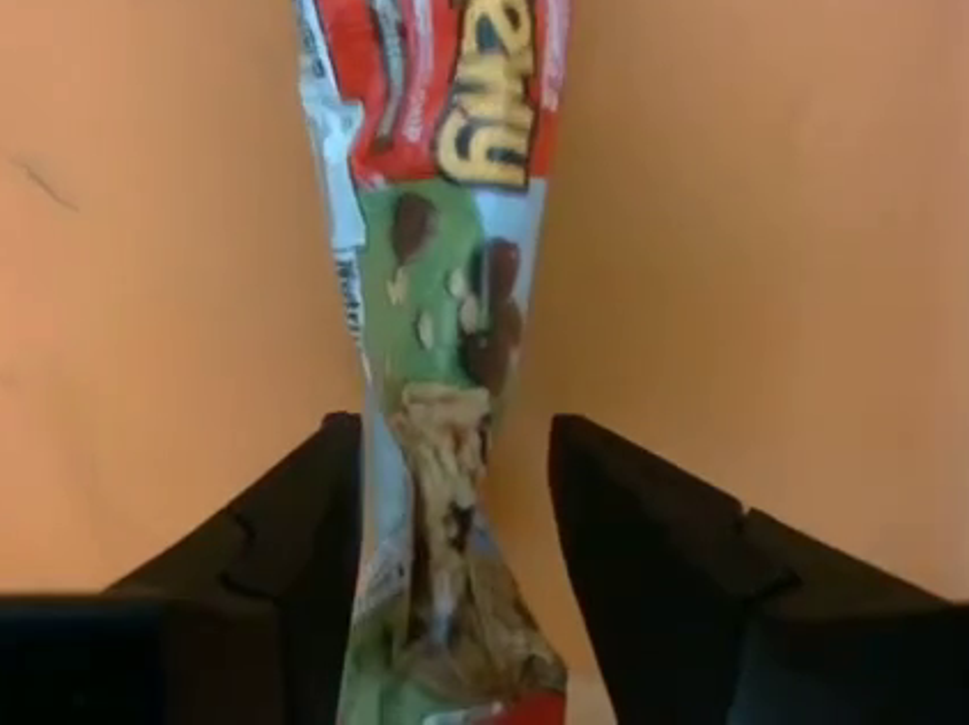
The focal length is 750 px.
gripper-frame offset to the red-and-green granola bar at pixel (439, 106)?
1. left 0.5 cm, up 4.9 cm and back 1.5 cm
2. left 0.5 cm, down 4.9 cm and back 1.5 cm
1
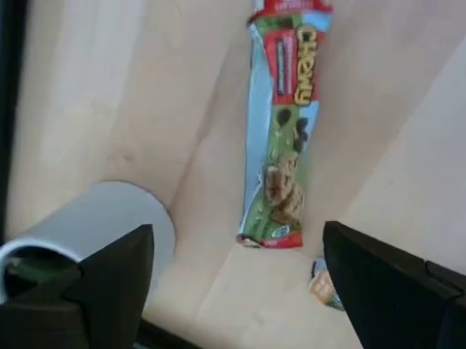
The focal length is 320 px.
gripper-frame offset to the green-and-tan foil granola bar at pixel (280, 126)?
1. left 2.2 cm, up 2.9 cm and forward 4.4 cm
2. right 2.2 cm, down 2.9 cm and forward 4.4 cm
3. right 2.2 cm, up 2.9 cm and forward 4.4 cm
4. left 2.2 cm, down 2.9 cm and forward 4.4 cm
3
